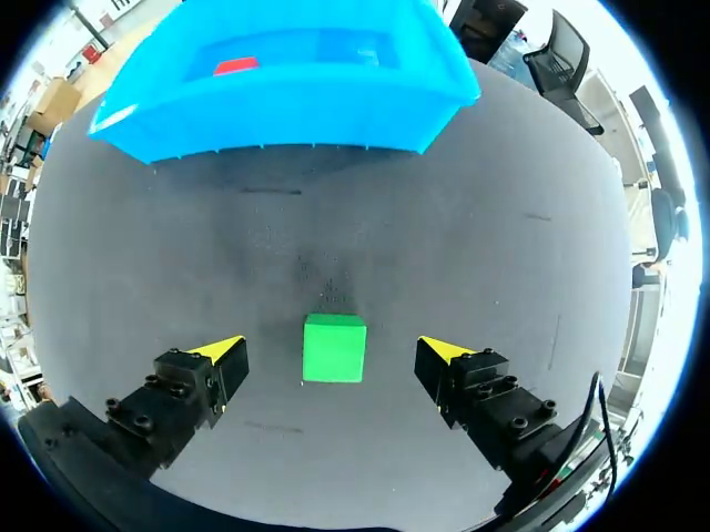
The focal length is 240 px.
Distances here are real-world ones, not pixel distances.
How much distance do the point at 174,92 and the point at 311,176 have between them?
0.094 metres

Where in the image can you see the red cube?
[236,67]

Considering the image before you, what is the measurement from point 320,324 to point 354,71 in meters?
0.110

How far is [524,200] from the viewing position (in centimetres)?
14.2

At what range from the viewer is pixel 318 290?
0.431ft

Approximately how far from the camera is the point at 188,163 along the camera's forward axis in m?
0.131

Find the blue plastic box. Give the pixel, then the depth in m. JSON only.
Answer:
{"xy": [276, 110], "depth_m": 0.098}

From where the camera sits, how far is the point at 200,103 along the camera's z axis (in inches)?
3.10

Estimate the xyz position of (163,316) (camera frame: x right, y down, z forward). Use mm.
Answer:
(-124, 40, 125)

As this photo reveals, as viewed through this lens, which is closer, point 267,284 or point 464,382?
point 464,382

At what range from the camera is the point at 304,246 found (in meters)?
0.132

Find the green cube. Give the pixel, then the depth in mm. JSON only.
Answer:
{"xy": [333, 347], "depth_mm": 102}

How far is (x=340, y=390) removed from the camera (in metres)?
0.128

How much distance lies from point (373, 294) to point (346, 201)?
0.056 metres

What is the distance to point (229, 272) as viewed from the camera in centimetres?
12.9

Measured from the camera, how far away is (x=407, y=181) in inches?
5.40

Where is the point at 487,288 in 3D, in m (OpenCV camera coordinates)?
(0.098, 0.020, 0.136)

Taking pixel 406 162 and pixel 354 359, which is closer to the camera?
pixel 354 359

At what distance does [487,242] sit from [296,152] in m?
0.139
